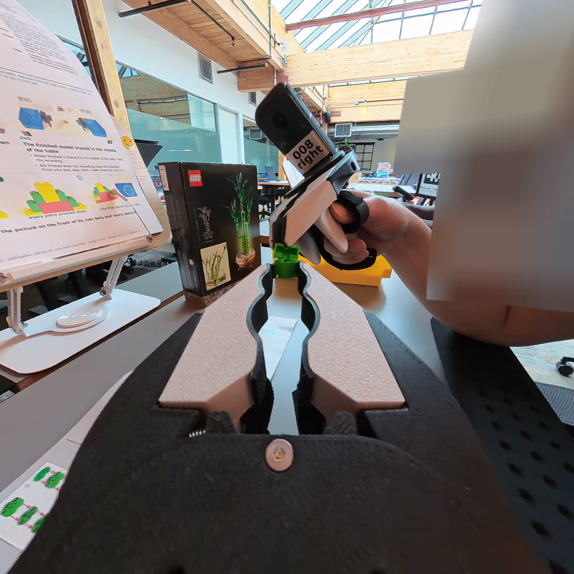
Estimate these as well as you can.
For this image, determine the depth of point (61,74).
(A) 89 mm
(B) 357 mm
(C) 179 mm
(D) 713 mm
B
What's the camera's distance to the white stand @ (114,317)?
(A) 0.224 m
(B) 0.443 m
B
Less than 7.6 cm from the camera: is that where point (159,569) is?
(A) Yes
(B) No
A
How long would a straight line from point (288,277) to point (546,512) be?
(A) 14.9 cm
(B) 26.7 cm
B
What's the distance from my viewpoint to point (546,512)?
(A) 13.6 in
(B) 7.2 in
B
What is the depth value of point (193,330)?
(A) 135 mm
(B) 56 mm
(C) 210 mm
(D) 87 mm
D
